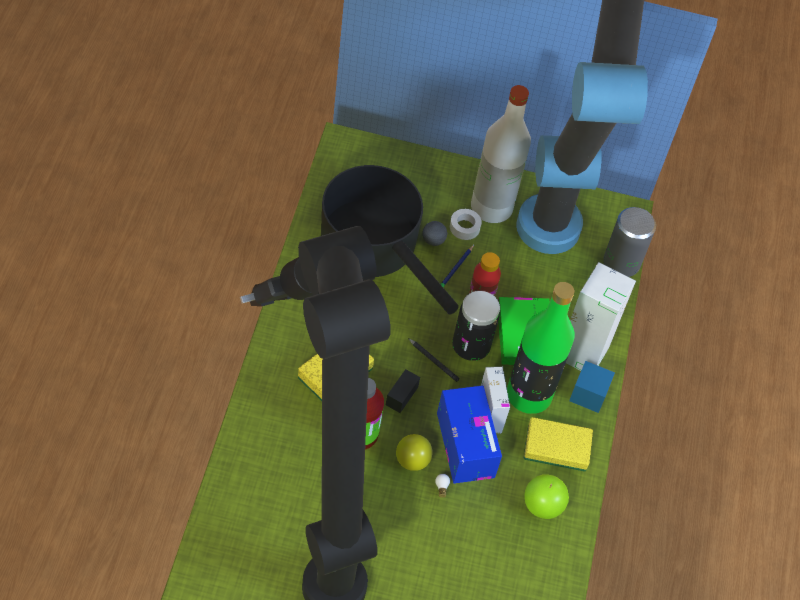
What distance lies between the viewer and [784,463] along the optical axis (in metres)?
3.415

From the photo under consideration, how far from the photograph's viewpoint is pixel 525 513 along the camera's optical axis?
7.546 ft

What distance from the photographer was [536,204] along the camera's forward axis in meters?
2.552

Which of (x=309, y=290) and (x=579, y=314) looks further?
(x=579, y=314)

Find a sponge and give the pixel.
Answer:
(558, 444)

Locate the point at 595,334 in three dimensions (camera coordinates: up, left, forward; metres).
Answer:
(-0.055, -0.311, 2.360)

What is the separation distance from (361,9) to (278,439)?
79.7cm

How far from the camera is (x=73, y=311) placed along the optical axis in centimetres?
345.8

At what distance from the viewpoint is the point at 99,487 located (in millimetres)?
3216

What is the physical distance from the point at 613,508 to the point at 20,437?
132.2 cm

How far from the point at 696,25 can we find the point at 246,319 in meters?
1.422

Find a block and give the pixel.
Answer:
(402, 391)

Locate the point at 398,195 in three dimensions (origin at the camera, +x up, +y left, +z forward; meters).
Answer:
(0.181, 0.003, 2.569)

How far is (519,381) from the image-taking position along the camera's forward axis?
2344mm

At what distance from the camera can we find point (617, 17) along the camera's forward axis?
2.269 meters

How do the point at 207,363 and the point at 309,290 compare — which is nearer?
the point at 309,290

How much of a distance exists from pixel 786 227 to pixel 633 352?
0.592 metres

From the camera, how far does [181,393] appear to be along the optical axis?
336.5 cm

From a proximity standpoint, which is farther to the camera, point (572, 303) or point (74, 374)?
point (74, 374)
